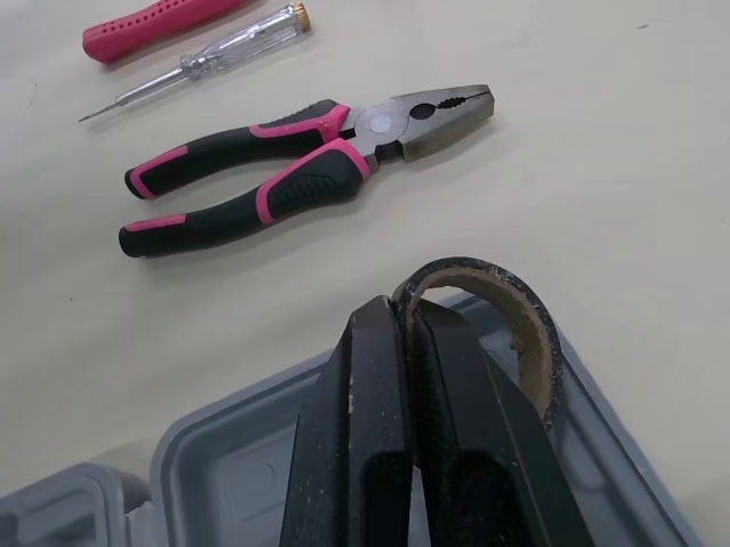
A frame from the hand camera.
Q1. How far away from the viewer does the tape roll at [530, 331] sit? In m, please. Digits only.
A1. 0.096

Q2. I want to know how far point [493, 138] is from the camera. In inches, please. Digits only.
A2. 7.0

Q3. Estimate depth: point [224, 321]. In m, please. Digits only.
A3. 0.167

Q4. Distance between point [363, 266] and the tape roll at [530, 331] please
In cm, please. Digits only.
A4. 8.0

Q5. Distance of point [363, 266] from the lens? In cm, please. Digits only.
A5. 16.5

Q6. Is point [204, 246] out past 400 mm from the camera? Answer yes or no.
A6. No.

